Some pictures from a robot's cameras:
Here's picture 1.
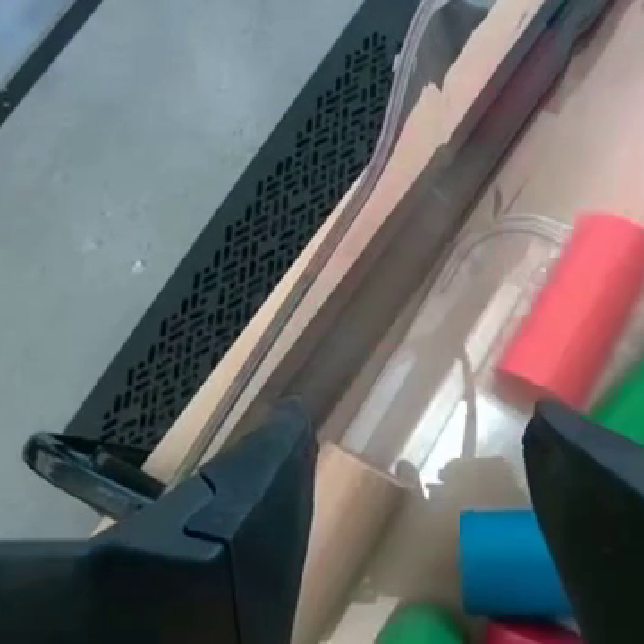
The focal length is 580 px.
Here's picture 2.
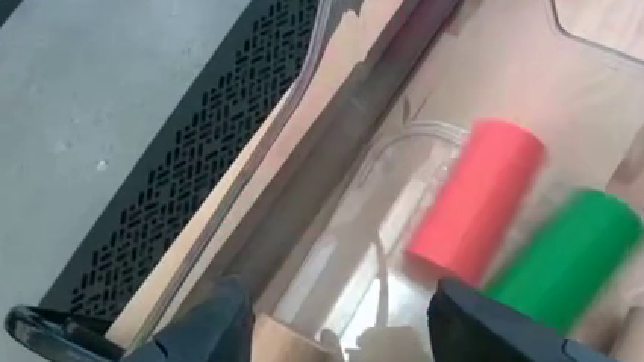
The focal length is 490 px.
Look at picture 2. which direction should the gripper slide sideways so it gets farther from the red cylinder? left
